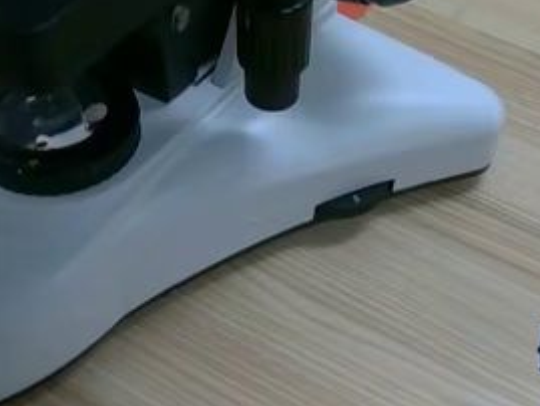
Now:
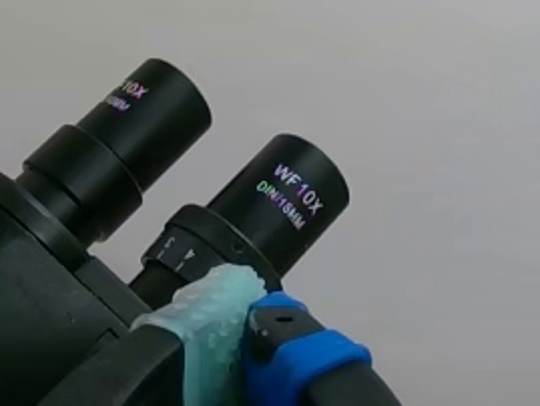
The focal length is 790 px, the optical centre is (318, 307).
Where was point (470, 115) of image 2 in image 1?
out of view
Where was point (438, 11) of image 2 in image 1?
out of view
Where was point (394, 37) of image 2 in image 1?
out of view
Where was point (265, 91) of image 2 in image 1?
out of view
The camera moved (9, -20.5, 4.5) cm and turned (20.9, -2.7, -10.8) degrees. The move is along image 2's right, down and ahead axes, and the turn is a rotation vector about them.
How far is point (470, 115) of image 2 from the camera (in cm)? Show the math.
Same point in image 1: out of view, so can't triangulate
Estimated depth ≈ 104.5 cm
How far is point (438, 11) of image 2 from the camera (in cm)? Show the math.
Same point in image 1: out of view, so can't triangulate
Estimated depth ≈ 96.9 cm
